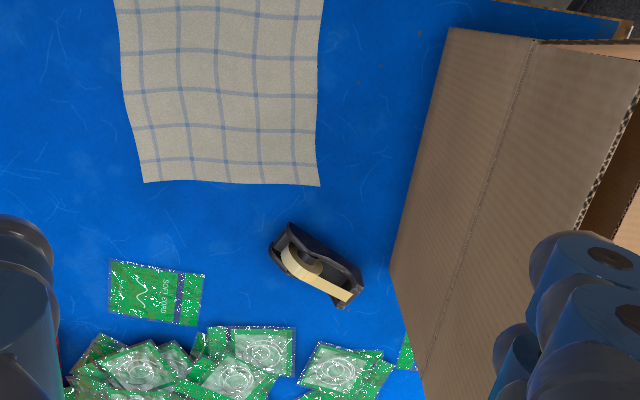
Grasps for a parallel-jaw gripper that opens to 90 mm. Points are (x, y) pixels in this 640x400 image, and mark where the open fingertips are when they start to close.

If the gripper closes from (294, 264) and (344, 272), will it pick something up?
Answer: No

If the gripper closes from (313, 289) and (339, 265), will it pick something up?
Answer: Yes

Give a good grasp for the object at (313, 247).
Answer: [[300, 283], [334, 247]]

